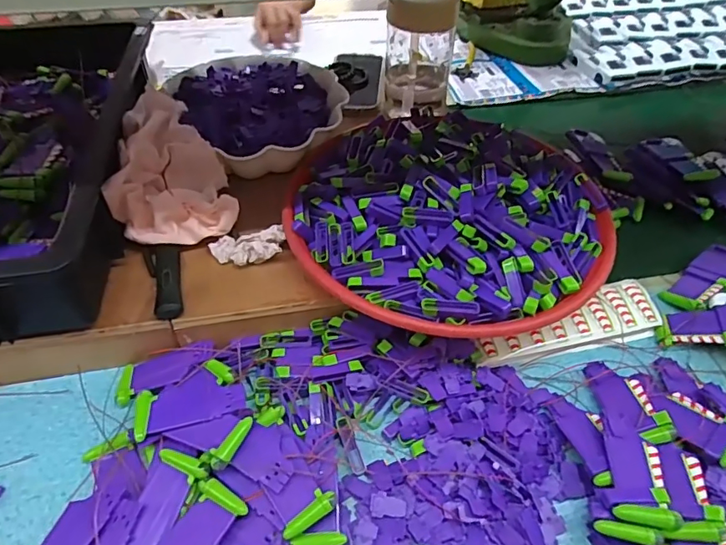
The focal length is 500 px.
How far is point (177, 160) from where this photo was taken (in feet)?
1.650

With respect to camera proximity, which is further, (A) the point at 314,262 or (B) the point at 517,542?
(A) the point at 314,262

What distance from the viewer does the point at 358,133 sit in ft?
1.867

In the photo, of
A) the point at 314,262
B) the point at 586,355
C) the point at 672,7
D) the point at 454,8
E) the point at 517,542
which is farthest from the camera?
the point at 672,7

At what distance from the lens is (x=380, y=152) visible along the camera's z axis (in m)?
0.528

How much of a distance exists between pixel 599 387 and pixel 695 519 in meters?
0.121

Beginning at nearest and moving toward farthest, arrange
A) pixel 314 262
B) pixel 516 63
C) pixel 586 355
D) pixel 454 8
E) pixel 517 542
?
pixel 517 542
pixel 314 262
pixel 586 355
pixel 454 8
pixel 516 63

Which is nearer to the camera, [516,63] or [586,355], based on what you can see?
[586,355]

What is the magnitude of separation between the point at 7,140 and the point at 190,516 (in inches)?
16.16

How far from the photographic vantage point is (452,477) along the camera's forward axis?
39.2 cm

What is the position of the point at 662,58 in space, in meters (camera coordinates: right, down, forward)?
(0.528, -0.377, 0.874)

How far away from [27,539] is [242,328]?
0.220 metres

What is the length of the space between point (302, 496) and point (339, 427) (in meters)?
0.065

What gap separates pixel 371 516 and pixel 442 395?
11.1 cm

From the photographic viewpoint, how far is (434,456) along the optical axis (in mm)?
397

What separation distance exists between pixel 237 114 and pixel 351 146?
0.413ft

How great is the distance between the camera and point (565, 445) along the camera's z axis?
1.360ft

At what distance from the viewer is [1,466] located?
1.311 feet

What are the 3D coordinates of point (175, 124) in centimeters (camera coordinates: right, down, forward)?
(-19.1, -15.0, 50.6)

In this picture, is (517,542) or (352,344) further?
(352,344)

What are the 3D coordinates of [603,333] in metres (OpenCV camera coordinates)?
(0.230, 0.059, 0.473)

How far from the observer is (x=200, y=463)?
0.379 m

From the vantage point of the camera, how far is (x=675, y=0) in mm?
1090
